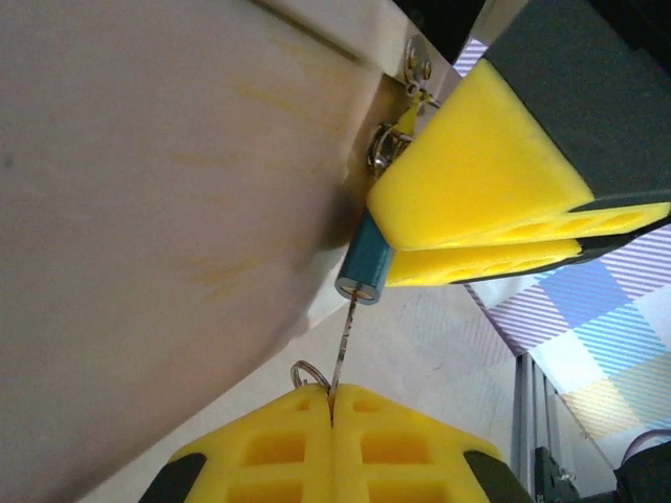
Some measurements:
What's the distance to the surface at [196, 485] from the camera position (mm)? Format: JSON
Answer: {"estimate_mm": 56}
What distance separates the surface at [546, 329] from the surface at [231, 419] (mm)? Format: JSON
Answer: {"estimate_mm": 587}
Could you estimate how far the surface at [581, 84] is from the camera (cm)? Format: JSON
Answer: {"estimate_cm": 7.7}
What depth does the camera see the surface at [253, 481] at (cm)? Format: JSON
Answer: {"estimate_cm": 5.8}
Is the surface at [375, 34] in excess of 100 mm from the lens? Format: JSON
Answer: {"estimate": false}
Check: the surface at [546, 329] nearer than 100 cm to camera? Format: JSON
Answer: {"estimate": true}
